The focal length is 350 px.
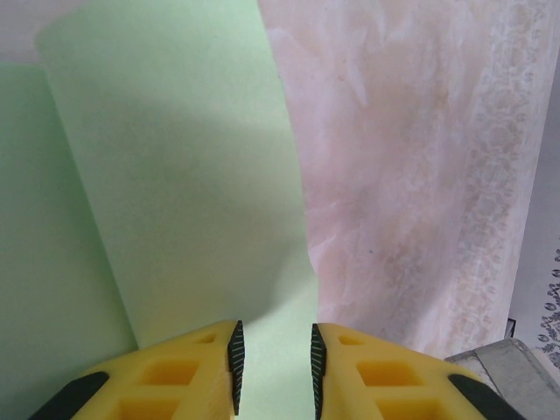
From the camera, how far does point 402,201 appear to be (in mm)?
165

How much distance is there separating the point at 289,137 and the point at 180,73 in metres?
0.037

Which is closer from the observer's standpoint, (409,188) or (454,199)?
(409,188)

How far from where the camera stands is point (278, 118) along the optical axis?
9.6cm

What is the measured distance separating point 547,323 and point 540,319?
0.033 ft

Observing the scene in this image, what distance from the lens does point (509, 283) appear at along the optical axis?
0.470 metres

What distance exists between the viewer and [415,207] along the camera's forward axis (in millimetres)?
178

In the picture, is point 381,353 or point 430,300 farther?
point 430,300

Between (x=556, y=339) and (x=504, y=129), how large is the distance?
0.468 m

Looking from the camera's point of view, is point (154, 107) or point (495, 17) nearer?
point (154, 107)

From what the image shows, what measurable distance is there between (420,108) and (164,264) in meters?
0.139

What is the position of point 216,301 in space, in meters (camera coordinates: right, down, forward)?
(-0.015, 0.024, 0.093)

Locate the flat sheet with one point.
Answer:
[176, 175]

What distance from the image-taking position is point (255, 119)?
9.1cm

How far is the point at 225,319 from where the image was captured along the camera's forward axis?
3.79 inches

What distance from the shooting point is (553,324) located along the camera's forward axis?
555mm

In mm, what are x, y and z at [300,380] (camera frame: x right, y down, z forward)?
(10, 63, 128)

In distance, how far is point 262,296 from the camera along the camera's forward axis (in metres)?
0.105
